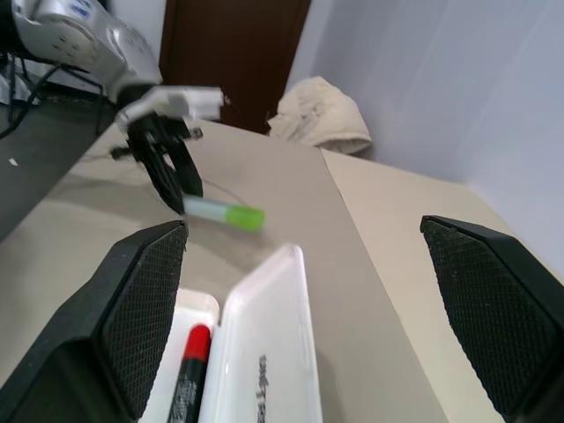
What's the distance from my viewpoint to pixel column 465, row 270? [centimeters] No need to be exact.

8 cm

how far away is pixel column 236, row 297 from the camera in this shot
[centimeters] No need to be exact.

29 cm

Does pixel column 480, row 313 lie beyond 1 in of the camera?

Yes

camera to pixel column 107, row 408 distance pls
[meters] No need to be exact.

0.06 m

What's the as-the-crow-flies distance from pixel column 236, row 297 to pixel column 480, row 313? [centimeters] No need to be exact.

23 cm

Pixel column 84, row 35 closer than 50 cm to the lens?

Yes

